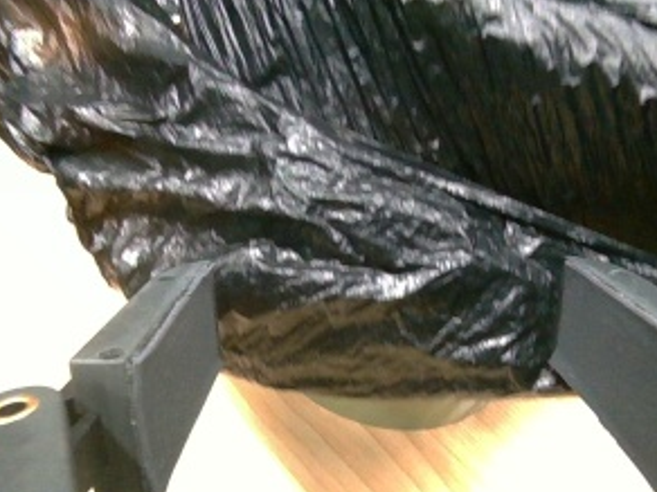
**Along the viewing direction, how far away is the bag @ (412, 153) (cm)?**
Estimated at 10.1 cm.

